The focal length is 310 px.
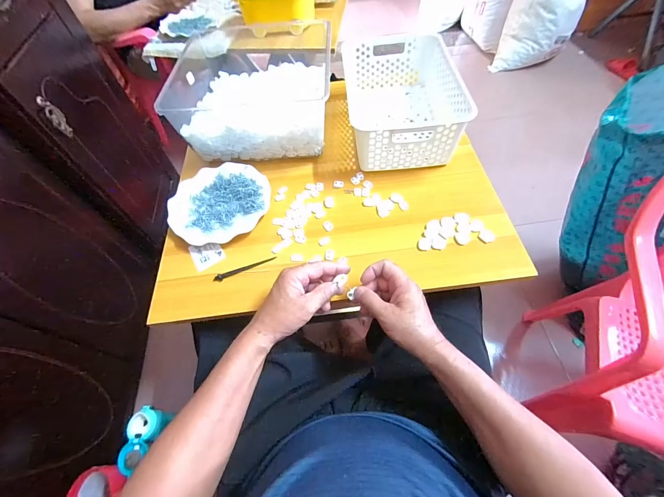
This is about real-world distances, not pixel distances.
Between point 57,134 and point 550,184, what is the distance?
1488 mm

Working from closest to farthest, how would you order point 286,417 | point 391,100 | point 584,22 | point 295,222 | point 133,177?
point 286,417, point 295,222, point 391,100, point 133,177, point 584,22

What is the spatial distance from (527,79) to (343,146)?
4.818 feet

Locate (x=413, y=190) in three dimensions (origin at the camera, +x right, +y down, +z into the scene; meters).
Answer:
(0.148, -0.106, 0.566)

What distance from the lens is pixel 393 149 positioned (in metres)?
0.549

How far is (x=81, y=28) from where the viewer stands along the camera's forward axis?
0.803 meters

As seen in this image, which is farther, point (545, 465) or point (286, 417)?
point (286, 417)

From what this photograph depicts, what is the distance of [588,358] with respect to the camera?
1.935 feet

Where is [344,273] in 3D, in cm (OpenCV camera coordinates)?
(1.8, 3.5, 43.3)

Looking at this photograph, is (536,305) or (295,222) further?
(536,305)

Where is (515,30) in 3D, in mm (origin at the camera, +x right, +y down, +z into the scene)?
(884, -1053, 1495)

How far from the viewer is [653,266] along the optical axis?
0.462m

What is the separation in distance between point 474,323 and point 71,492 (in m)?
0.803

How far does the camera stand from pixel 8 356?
0.564 m

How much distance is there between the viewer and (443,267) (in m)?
0.491

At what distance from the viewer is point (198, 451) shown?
327 millimetres

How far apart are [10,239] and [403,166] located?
779mm

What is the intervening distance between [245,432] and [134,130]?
38.68 inches

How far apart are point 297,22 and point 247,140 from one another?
56.5 cm

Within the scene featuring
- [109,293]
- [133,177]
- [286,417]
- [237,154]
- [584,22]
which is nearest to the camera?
[286,417]

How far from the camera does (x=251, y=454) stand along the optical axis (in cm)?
42.3

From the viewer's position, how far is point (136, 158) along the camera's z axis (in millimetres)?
957

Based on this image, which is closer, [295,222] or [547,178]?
[295,222]
